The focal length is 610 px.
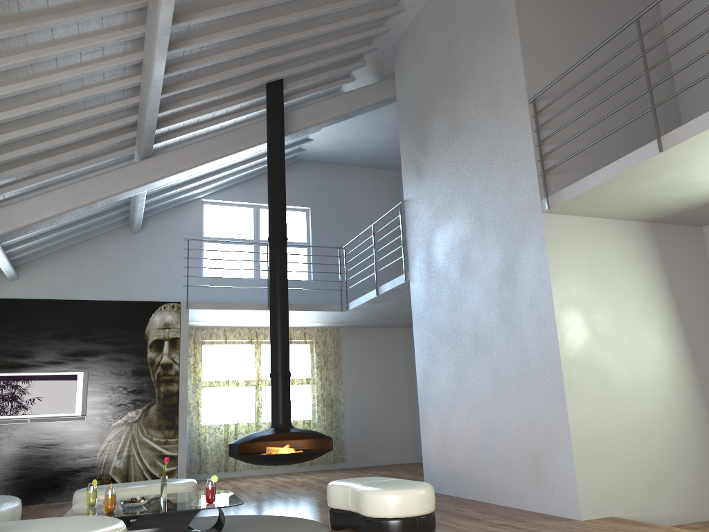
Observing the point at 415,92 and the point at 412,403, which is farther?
the point at 412,403

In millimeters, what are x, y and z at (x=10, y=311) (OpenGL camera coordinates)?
(-4524, -596, -8064)

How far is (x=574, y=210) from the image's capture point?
530cm

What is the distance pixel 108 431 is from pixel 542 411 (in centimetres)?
575

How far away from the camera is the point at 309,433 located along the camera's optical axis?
6776 millimetres

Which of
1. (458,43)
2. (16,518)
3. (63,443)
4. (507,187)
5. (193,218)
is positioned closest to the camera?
(16,518)

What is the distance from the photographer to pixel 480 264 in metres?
6.19

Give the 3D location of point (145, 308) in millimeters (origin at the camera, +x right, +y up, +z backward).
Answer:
(-2953, -602, -8687)

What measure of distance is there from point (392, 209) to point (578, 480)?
14.4ft

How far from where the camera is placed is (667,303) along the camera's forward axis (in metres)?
5.60

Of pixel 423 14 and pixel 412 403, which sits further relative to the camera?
pixel 412 403

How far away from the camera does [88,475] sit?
7.93m

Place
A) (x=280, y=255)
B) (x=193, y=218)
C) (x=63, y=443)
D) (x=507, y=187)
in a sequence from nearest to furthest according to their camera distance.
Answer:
(x=507, y=187) → (x=280, y=255) → (x=63, y=443) → (x=193, y=218)

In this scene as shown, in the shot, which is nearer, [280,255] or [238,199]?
[280,255]

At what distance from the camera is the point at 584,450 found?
192 inches

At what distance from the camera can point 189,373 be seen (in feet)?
49.8

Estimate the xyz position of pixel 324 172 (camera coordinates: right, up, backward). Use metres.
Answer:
(-0.60, 1.84, -12.14)

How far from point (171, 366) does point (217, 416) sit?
6.90 meters

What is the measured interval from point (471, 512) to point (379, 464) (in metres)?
5.90

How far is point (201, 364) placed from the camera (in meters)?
15.4

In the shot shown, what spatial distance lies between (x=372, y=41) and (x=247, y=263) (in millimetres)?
4733

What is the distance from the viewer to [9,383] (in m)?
7.82

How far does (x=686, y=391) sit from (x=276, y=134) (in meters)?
5.29
